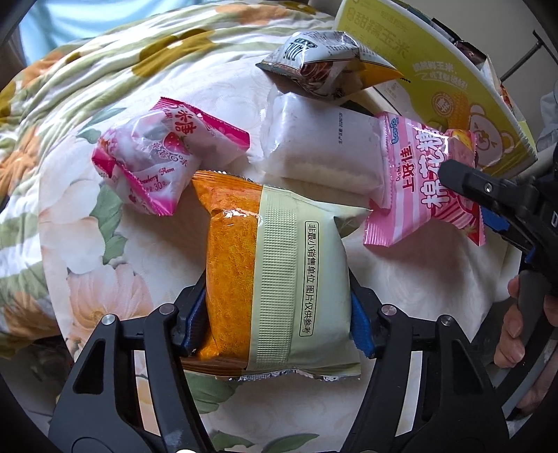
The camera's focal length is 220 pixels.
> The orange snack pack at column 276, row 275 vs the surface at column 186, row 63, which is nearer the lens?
the orange snack pack at column 276, row 275
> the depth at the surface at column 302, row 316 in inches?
2.8 inches
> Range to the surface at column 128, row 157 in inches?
3.6 inches
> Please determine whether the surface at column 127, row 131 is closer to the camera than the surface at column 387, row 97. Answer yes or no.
yes
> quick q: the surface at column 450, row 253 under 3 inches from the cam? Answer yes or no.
no
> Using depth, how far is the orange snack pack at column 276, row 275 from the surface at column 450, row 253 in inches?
7.7 inches
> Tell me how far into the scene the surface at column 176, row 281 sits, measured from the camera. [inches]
4.6 inches
